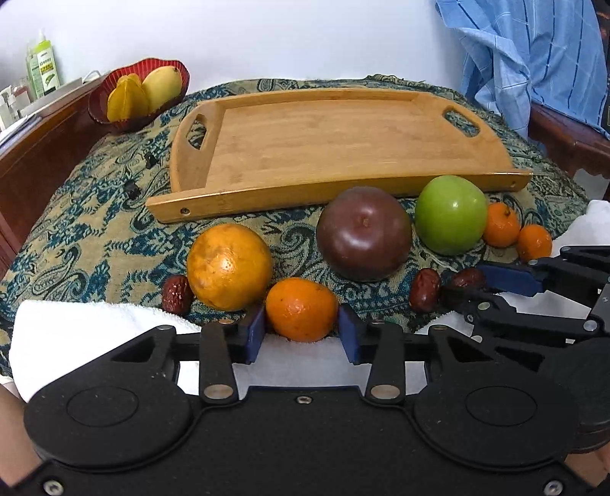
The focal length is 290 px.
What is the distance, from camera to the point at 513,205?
23.6 cm

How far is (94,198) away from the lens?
264 mm

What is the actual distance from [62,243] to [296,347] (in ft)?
0.89

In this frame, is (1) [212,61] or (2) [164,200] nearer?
(2) [164,200]

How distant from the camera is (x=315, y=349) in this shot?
0.14 m

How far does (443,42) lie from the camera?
1.989 feet

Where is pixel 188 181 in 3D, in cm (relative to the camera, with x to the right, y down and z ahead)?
(-9.8, -5.1, 22.7)

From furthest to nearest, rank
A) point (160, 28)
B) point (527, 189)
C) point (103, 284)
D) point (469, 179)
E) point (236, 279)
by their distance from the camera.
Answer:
1. point (160, 28)
2. point (527, 189)
3. point (469, 179)
4. point (103, 284)
5. point (236, 279)

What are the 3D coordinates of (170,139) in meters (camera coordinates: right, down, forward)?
(-0.175, -0.133, 0.331)

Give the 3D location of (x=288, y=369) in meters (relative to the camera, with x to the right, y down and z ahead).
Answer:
(-0.008, 0.066, 0.137)

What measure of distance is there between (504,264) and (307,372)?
143mm

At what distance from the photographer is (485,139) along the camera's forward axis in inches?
10.82

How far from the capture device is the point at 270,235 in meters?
0.21

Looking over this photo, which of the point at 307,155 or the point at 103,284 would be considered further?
the point at 307,155

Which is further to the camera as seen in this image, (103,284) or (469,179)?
(469,179)

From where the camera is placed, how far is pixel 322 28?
22.62 inches

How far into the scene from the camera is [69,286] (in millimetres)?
183

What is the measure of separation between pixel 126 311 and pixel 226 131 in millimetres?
251

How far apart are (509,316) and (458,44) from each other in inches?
34.77

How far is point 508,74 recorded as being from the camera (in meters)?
0.44

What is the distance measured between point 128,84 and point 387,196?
1.447 feet

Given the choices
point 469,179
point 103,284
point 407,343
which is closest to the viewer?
point 407,343

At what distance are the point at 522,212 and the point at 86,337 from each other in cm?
39.1
